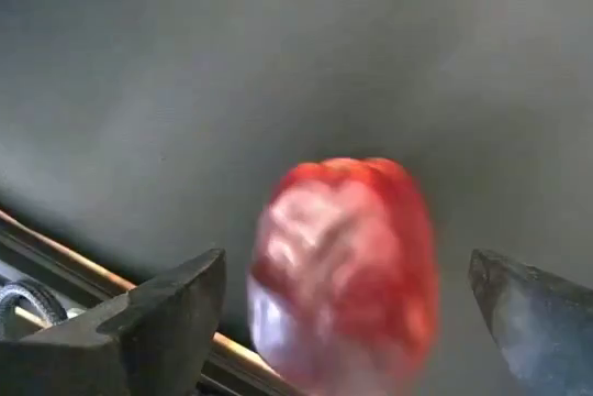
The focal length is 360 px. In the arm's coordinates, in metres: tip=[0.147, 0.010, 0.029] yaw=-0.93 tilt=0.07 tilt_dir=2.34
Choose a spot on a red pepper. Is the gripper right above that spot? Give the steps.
Red pepper: pixel (345, 270)
Spot straight below the gripper: (351, 257)
Error right in the picture ≈ -0.002 m
Error up in the picture ≈ -0.004 m
Picture right, in the arm's axes = (cos(yaw), sin(yaw)) = (cos(-0.93), sin(-0.93)) = (0.598, -0.802)
Picture up, in the arm's axes = (-sin(yaw), cos(yaw)) = (0.802, 0.598)
Move = error right × picture right + error up × picture up = -0.002 × (0.598, -0.802) + (-0.004) × (0.802, 0.598) = (-0.004, -0.001) m
Goal = tip + move = (0.147, 0.010) + (-0.004, -0.001) = (0.143, 0.009) m
Distance to move = √((-0.004)² + (-0.001)²) = 0.004 m
Lined up (within 0.02 m)? 0.004 < 0.02, so yes
